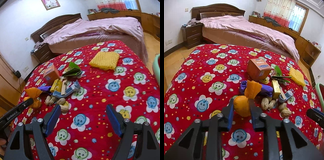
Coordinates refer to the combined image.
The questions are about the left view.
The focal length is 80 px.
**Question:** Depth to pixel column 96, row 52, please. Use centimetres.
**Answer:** approx. 29.3 cm

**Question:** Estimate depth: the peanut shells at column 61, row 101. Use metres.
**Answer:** approx. 0.180 m

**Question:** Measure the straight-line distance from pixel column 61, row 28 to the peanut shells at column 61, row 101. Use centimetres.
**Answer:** approx. 250.0 cm

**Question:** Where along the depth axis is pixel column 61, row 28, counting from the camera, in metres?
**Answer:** approx. 1.939 m

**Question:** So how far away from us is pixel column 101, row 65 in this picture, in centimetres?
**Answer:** approx. 20.8 cm

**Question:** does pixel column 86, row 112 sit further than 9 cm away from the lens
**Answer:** yes

